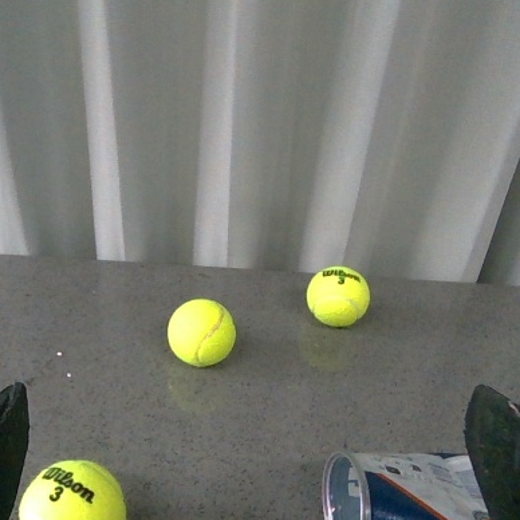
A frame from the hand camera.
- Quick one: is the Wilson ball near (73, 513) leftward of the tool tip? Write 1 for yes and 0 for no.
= 1
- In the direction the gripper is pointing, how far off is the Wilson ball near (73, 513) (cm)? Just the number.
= 13.3
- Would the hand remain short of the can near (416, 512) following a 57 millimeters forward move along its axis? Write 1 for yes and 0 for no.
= 1
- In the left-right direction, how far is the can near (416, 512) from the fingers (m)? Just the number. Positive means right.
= +0.120
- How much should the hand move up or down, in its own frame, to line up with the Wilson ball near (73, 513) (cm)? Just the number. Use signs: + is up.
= -20.3
